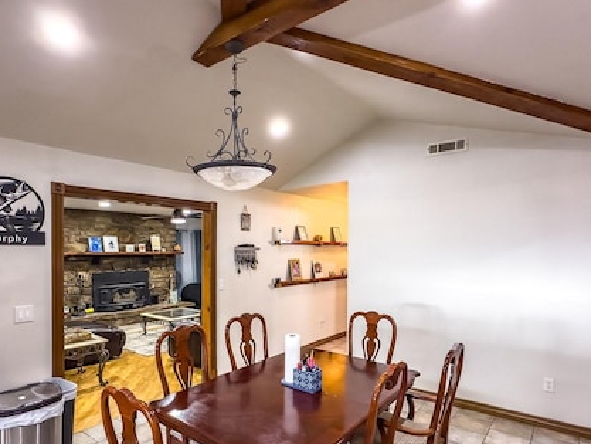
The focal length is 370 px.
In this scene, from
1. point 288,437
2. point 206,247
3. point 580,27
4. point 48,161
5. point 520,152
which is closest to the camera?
point 288,437

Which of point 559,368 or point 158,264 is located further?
point 158,264

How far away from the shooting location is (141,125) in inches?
122

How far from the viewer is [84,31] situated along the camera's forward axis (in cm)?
219

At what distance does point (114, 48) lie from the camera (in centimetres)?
237

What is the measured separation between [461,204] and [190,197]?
2.80 m

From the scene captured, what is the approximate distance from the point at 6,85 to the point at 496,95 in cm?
313

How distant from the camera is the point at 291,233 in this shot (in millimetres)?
5425

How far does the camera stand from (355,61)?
257cm

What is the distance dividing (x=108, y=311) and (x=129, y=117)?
203 inches

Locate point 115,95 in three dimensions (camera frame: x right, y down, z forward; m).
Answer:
(-1.32, -0.90, 2.74)

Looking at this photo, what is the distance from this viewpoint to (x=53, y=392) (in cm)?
234

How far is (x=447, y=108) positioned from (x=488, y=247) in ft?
4.45

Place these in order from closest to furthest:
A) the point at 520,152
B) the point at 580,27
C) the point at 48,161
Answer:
the point at 580,27
the point at 48,161
the point at 520,152

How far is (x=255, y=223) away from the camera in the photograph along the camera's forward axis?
4.79 meters

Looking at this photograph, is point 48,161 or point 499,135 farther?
point 499,135

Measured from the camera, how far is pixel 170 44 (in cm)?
249

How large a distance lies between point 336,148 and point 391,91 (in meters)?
1.39

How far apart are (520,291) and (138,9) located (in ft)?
12.1

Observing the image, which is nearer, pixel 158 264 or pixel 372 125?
pixel 372 125

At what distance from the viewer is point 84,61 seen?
2374 millimetres

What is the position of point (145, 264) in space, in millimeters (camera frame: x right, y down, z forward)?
(-3230, 935, 7764)

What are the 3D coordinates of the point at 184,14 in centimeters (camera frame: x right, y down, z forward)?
(-67, -122, 231)
